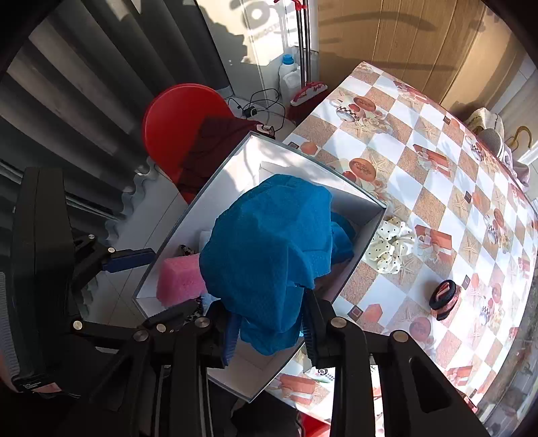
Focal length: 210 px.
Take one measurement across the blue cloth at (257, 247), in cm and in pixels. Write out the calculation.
Real size ≈ 5.3 cm
Edge pixels: (216, 220), (314, 284)
Size in pixels = √((314 - 216)² + (284 - 220)²) = 117 px
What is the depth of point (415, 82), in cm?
43.1
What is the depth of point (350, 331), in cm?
6.9
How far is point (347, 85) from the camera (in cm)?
37.6
